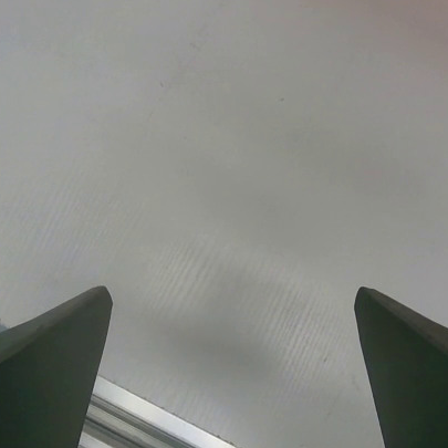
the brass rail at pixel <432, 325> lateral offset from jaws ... not in frame
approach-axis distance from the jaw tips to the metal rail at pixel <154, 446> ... 9mm
